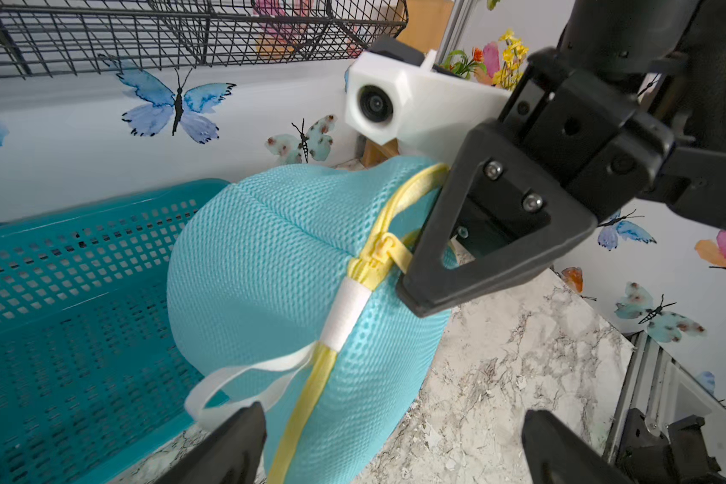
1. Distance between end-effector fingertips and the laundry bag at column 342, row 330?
1.3 in
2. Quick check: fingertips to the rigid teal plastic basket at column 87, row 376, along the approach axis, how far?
6.5 in
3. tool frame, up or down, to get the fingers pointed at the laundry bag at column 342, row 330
Up
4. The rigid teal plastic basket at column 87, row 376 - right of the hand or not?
No
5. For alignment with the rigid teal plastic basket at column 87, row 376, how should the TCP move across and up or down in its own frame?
13.3 in to the left, then 6.4 in down
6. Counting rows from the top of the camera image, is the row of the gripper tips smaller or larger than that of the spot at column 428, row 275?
Larger
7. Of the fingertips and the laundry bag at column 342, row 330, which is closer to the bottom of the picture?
The fingertips
